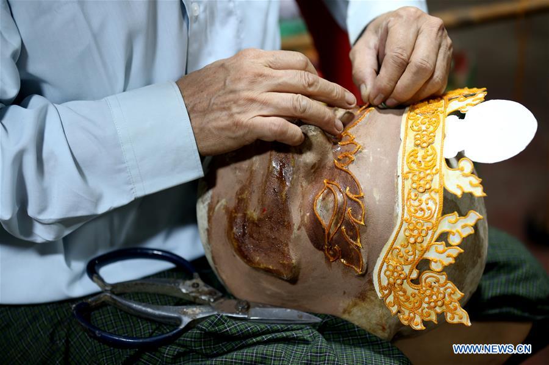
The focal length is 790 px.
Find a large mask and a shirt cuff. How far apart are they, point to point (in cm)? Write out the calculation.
Large mask: at (360, 216), depth ≈ 72.2 cm
Shirt cuff: at (155, 138), depth ≈ 76.8 cm
Difference across the image ≈ 20.7 cm
Depth difference = 76.8 - 72.2 = 4.6 cm
Total distance = sqrt(difference across the image^2 + depth difference^2) = sqrt(20.7^2 + 4.6^2) = 21.2 cm
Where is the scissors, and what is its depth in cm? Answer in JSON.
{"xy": [169, 313], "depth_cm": 78.6}
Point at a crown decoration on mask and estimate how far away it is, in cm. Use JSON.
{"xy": [428, 216], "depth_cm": 69.6}
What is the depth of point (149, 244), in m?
0.89
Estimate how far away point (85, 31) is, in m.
0.78
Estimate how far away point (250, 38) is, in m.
0.92
